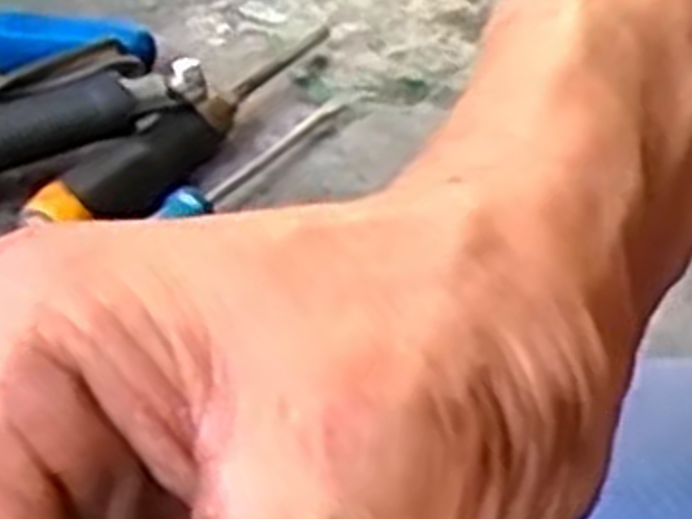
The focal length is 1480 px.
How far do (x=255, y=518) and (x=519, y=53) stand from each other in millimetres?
110

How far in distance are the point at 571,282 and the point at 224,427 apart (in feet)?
0.173

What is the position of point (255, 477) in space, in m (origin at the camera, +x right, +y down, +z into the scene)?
(-0.010, 0.024, 0.162)

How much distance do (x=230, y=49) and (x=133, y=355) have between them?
0.488 meters

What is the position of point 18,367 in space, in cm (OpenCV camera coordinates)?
(-3.8, 1.2, 17.1)

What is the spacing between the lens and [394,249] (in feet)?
0.616

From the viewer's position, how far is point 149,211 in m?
0.546

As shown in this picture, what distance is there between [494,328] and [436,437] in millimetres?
22

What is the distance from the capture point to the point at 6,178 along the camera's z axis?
0.557 metres

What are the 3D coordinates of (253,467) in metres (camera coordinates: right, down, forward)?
(-0.010, 0.023, 0.163)

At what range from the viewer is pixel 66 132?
0.560 metres

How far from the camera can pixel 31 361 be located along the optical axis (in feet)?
0.562

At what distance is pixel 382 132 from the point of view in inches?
24.63

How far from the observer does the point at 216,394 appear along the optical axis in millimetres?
172

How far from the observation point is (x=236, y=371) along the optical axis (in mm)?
172

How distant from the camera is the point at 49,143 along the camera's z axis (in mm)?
559

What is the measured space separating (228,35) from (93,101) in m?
0.120
